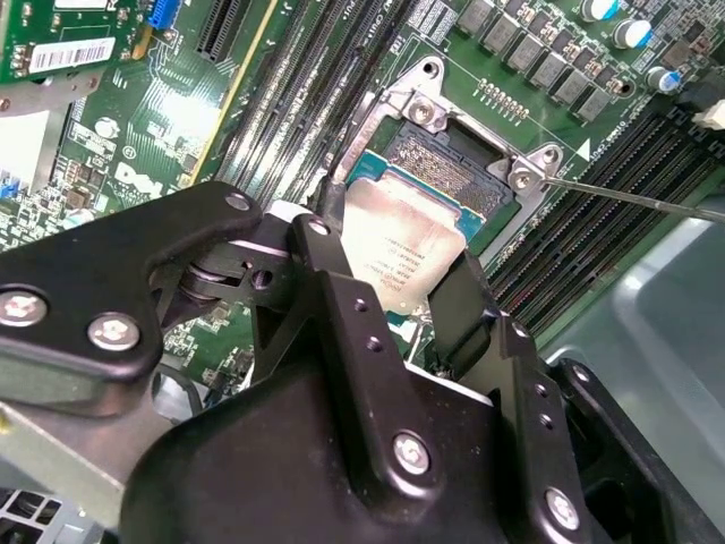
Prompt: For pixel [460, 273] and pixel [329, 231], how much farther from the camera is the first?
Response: Pixel [460, 273] sits 0.033 m further back.

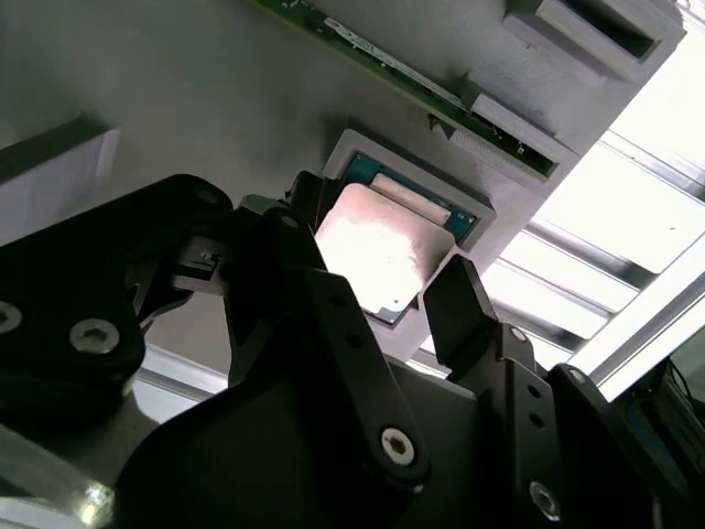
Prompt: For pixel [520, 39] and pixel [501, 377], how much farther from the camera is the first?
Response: Pixel [520, 39] sits 0.034 m further back.

